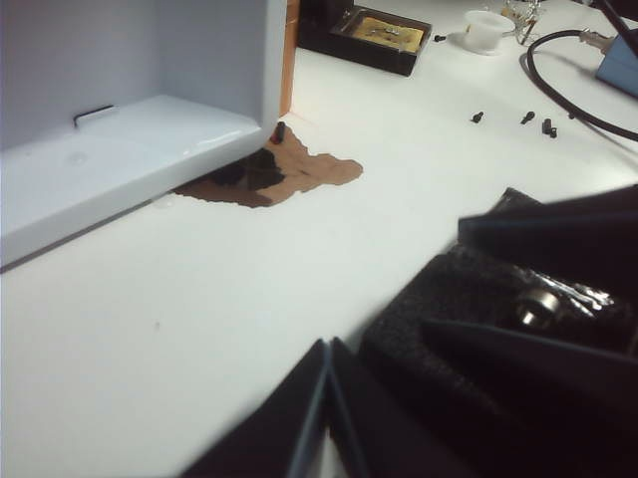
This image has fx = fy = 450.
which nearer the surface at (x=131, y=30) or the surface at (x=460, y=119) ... surface at (x=131, y=30)
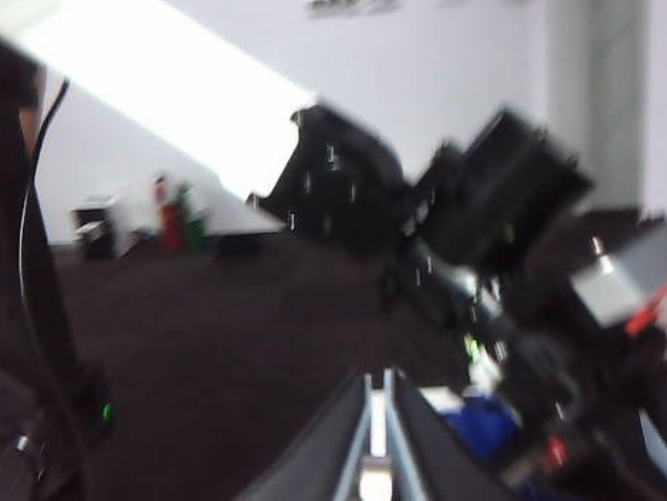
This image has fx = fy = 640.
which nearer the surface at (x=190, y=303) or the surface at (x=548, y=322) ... surface at (x=548, y=322)
